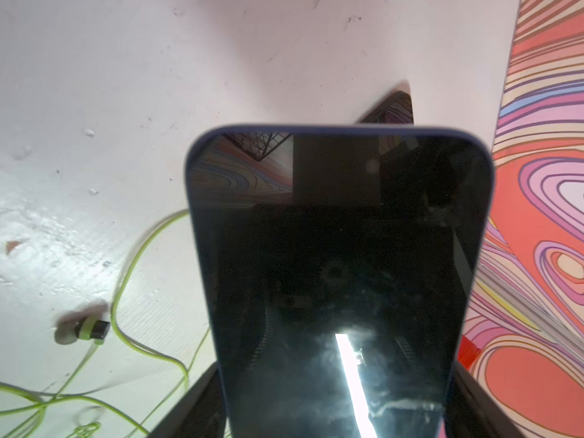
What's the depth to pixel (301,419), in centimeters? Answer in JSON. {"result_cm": 9.3}
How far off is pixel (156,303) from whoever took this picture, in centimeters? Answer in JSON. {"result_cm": 21.8}
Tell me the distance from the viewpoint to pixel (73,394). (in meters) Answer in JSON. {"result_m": 0.223}
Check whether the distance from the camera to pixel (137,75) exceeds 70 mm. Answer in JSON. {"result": true}
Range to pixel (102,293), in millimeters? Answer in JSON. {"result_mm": 191}
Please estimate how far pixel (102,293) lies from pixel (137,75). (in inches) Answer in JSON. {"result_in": 4.9}
